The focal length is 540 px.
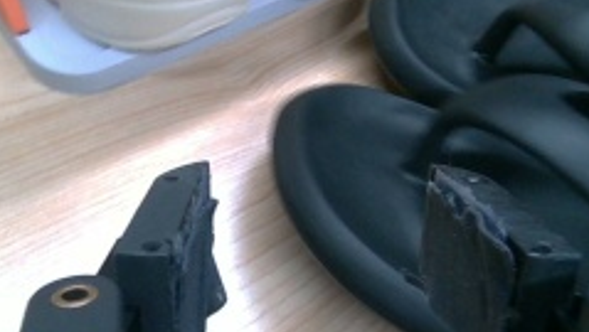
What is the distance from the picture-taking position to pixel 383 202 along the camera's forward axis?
0.21 meters

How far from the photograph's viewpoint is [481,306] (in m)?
0.09

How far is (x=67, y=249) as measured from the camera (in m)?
0.18

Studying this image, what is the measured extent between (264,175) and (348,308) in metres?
0.06

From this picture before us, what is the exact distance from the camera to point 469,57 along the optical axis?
0.26 meters

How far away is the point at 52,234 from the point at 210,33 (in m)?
0.12

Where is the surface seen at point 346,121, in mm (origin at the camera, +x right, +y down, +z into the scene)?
(21, -18, 223)

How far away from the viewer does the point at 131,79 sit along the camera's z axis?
0.752 feet

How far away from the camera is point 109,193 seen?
7.79 inches

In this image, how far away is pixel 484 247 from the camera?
85mm

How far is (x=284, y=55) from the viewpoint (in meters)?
0.26

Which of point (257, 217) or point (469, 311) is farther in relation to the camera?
point (257, 217)

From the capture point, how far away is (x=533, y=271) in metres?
0.07

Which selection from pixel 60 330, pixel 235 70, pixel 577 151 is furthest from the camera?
pixel 235 70

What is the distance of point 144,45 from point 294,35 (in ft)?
0.28

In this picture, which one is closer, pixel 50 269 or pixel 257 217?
pixel 50 269

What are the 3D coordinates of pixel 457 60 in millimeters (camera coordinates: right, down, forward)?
(76, -50, 260)

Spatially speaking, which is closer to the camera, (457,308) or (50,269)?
(457,308)

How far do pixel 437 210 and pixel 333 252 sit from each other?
0.267 feet

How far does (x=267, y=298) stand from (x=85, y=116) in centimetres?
10.4

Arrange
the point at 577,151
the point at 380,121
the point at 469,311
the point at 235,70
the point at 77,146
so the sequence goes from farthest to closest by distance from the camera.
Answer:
the point at 235,70 > the point at 380,121 > the point at 77,146 > the point at 577,151 > the point at 469,311

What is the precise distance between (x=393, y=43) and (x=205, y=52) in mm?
87

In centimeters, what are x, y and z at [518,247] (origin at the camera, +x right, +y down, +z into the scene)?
(3.2, 1.2, 7.7)
